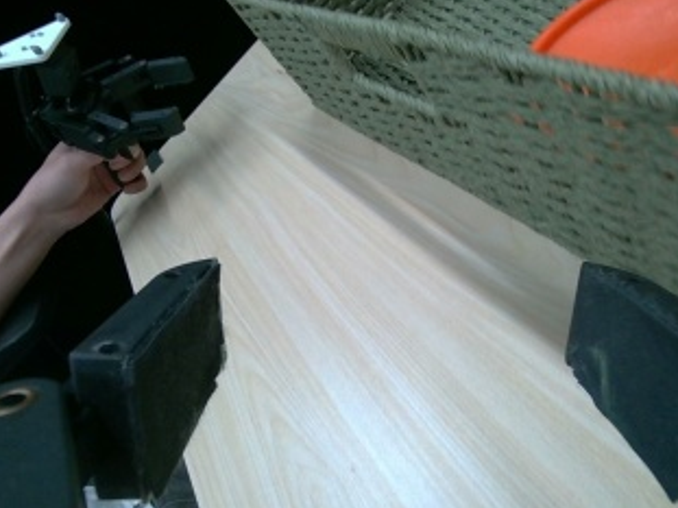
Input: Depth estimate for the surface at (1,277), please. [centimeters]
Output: The z-distance from the camera to the surface at (1,277) is 48.2 cm.
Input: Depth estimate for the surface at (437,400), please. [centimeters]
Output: The z-distance from the camera to the surface at (437,400) is 22.8 cm.
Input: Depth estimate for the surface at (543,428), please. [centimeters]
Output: The z-distance from the camera to the surface at (543,428) is 19.4 cm.
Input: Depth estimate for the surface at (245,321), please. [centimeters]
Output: The z-distance from the camera to the surface at (245,321) is 34.4 cm.
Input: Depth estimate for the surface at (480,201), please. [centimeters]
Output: The z-distance from the camera to the surface at (480,201) is 27.2 cm.
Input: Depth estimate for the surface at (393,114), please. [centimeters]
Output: The z-distance from the camera to the surface at (393,114) is 27.3 cm.
